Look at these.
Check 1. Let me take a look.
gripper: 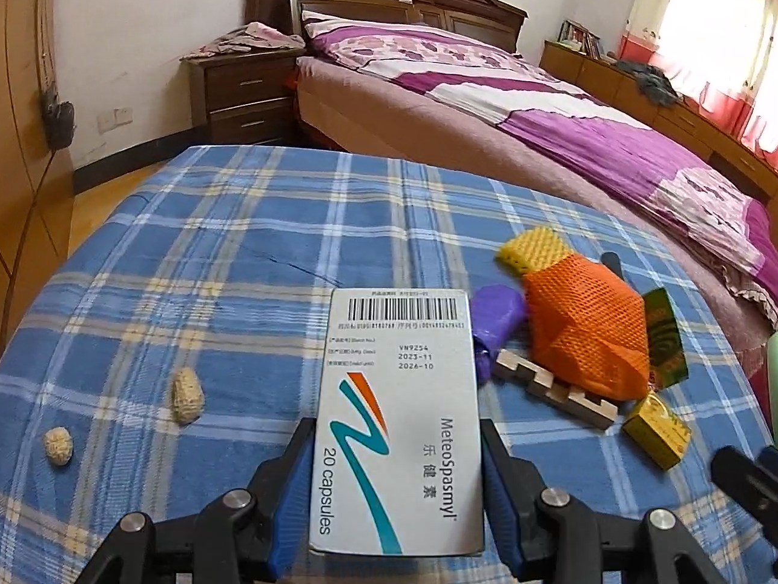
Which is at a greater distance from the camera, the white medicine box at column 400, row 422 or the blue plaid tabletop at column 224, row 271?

The blue plaid tabletop

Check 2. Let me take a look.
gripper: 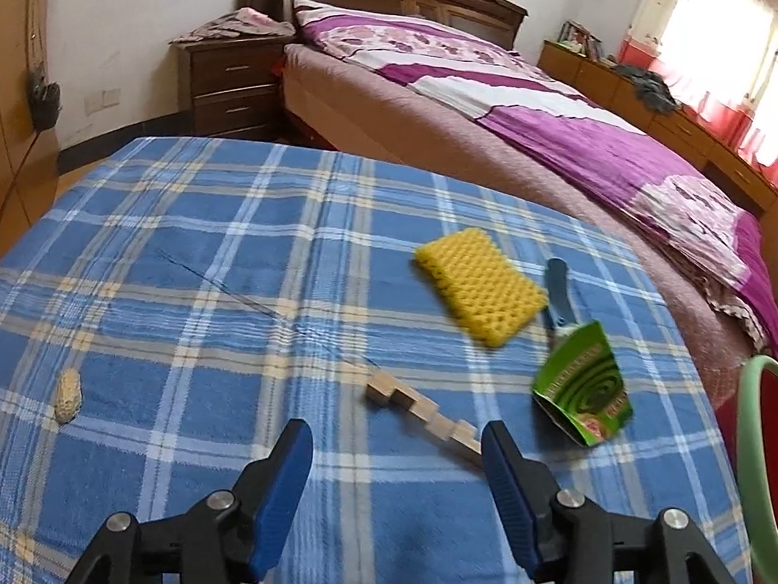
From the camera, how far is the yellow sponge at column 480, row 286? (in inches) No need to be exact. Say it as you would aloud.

Nine inches

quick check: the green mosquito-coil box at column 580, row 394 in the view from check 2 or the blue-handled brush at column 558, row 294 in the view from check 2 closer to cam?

The green mosquito-coil box

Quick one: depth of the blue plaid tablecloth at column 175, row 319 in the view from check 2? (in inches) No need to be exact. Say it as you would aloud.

Seven inches

